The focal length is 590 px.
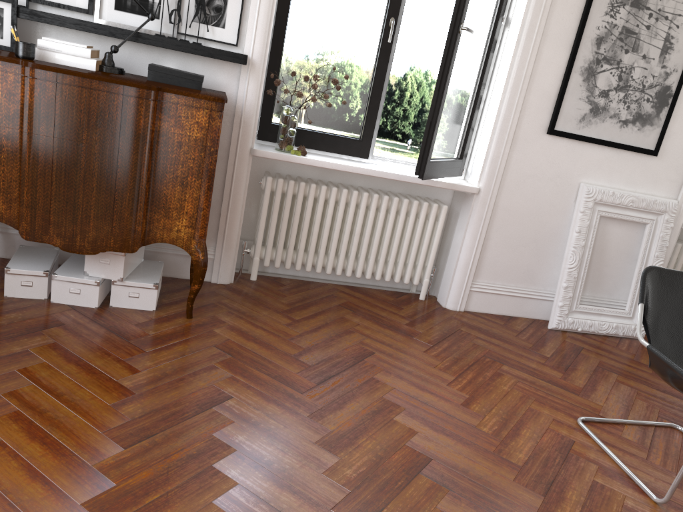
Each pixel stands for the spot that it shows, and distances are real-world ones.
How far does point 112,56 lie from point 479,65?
7.45 ft

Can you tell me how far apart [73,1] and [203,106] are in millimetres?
1026

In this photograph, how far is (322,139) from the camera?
3966mm

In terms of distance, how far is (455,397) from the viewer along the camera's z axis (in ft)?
9.93

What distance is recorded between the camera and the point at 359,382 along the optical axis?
298cm

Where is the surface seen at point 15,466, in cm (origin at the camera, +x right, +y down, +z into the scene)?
(-108, 65, 195)

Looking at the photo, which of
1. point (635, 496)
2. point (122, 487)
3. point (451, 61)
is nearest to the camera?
point (122, 487)

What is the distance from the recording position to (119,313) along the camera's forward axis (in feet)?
10.4

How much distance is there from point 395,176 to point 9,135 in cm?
219

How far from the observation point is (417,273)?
429 centimetres

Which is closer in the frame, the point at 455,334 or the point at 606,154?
the point at 455,334

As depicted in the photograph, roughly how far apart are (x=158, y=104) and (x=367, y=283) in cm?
218

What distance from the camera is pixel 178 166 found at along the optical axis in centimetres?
297

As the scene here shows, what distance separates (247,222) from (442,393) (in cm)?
191

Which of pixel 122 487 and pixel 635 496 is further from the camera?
pixel 635 496

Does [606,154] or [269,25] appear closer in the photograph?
[269,25]

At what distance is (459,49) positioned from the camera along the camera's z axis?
3513 mm

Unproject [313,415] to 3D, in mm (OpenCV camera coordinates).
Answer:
(-125, 646, 2600)

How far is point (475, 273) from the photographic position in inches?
167

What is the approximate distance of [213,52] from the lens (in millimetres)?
3260

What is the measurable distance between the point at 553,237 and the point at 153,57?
2924mm

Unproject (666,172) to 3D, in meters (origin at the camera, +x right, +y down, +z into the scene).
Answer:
(2.36, -0.70, 4.28)

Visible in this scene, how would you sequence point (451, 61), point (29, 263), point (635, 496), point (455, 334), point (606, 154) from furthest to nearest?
point (606, 154), point (455, 334), point (451, 61), point (29, 263), point (635, 496)
